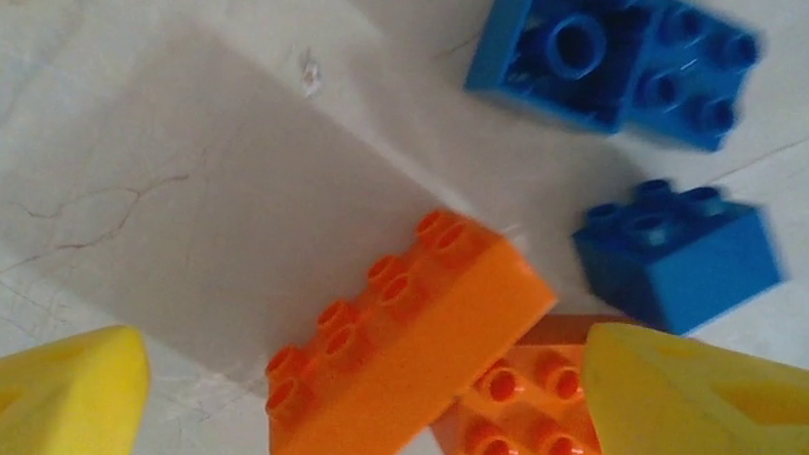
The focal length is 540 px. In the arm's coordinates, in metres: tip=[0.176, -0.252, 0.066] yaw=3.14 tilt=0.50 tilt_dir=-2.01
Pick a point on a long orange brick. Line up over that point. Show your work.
Long orange brick: pixel (403, 361)
Going straight down, the gripper lands at: (331, 300)
Gap right in the image ~ 0.010 m
Gap up in the image ~ -0.007 m
Image right, in the arm's axes = (cos(yaw), sin(yaw)) = (cos(3.14), sin(3.14)) = (-1.000, 0.002)
Image up, in the arm's axes = (-sin(yaw), cos(yaw)) = (-0.002, -1.000)
Move = gap right * image right + gap up * image up = 0.010 * (-1.000, 0.002) + (-0.007) * (-0.002, -1.000) = (-0.010, 0.007) m
Goal = tip + move = (0.176, -0.252) + (-0.010, 0.007) = (0.166, -0.245) m
Distance to move = sqrt((-0.010)**2 + 0.007**2) = 0.012 m
Lined up already (within 0.02 m)? 0.012 < 0.02, so yes
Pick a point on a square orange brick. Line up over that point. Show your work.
Square orange brick: pixel (520, 426)
Going straight down, the gripper lands at: (331, 300)
Gap right in the image ~ 0.042 m
Gap up in the image ~ -0.031 m
Image right, in the arm's axes = (cos(yaw), sin(yaw)) = (cos(3.14), sin(3.14)) = (-1.000, 0.002)
Image up, in the arm's axes = (-sin(yaw), cos(yaw)) = (-0.002, -1.000)
Move = gap right * image right + gap up * image up = 0.042 * (-1.000, 0.002) + (-0.031) * (-0.002, -1.000) = (-0.042, 0.031) m
Goal = tip + move = (0.176, -0.252) + (-0.042, 0.031) = (0.134, -0.221) m
Distance to move = sqrt((-0.042)**2 + 0.031**2) = 0.052 m
Lined up already (within 0.02 m)? 0.052 >= 0.02, so no
